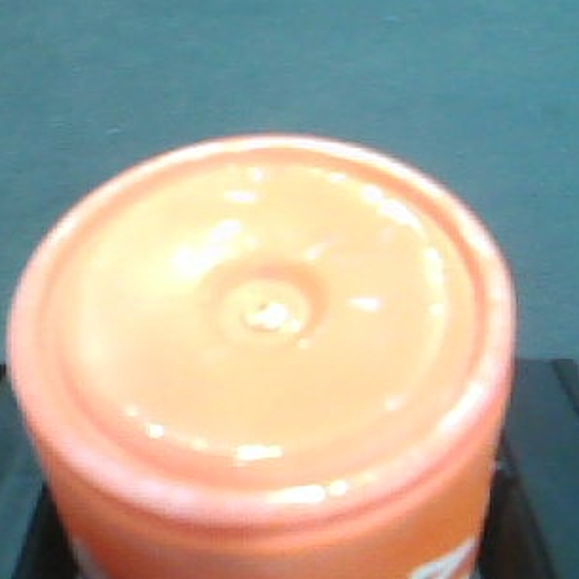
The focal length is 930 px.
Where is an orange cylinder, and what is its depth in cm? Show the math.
Position in the image: (261, 329)
Edge pixels: (16, 393), (505, 393)
Apparent size = 505 - 16 = 489 px
Actual size ≈ 4.3 cm
Depth = focal length · actual size / apparent size = 930 · 4.3 / 489 = 8.2 cm
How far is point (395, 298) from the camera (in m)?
0.088
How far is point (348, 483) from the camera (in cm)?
7.5
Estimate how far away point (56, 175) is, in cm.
52.6
